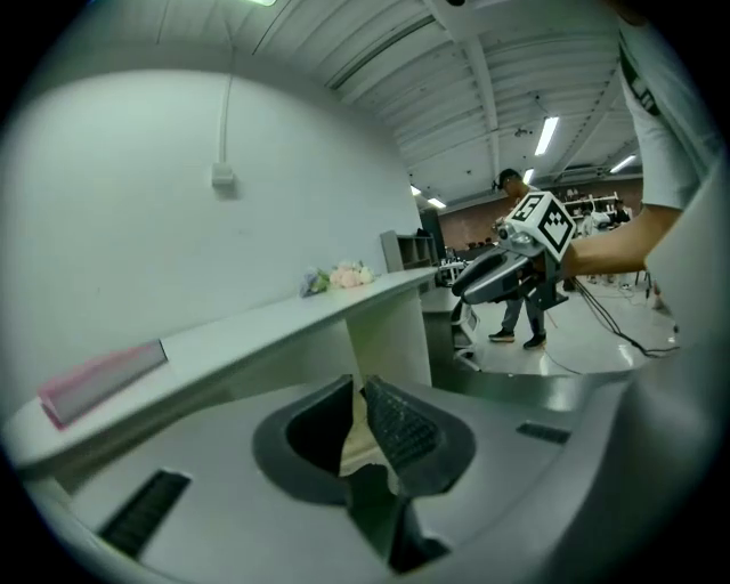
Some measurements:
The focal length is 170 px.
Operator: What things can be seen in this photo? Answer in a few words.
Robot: Flowers, a pink-edged object, a white shelf, gripper devices, people, cables and ceiling lights.
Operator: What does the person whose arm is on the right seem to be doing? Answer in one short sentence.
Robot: They seem to be using a hand-held gripper with marker patterns on it near a white shelf.
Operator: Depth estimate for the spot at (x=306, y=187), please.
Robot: 802 mm
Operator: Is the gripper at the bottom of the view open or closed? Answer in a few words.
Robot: Nearly closed, with a small gap.
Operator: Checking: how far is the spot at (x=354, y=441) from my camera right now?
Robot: 325 mm
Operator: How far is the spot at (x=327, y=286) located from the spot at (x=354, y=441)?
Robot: 470 mm
